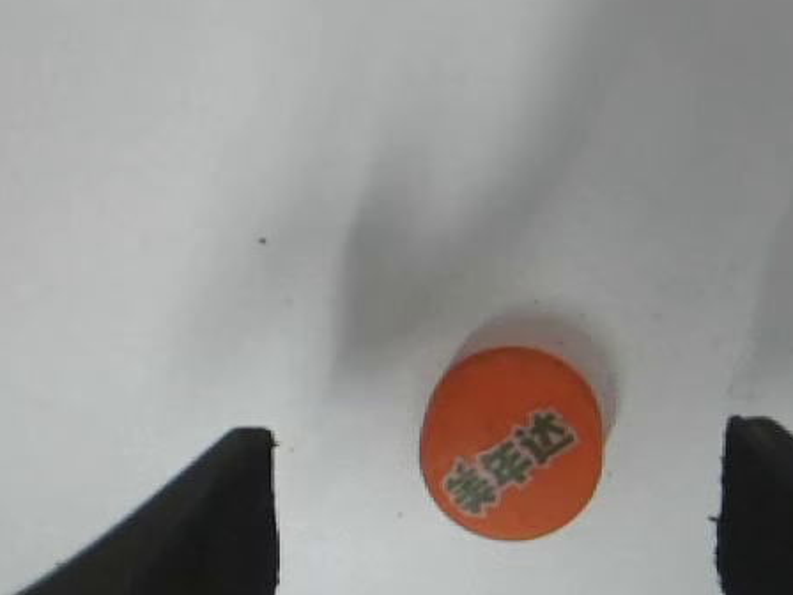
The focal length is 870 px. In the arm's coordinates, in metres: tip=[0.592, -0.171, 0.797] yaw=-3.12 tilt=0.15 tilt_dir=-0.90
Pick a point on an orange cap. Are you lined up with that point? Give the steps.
Orange cap: pixel (512, 440)
Spot straight below the gripper: (505, 469)
Gap right in the picture ≈ 0.001 m
Gap up in the picture ≈ 0.005 m
Picture right, in the arm's axes = (cos(yaw), sin(yaw)) = (cos(-3.12), sin(-3.12)) = (-1.000, -0.022)
Picture up, in the arm's axes = (-sin(yaw), cos(yaw)) = (0.022, -1.000)
Move = gap right × picture right + gap up × picture up = 0.001 × (-1.000, -0.022) + 0.005 × (0.022, -1.000) = (-0.001, -0.005) m
Target = tip + move = (0.592, -0.171) + (-0.001, -0.005) = (0.591, -0.176) m
Length of the move = √((-0.001)² + (-0.005)²) = 0.005 m
Lined up (within 0.02 m)? 0.005 < 0.02, so yes
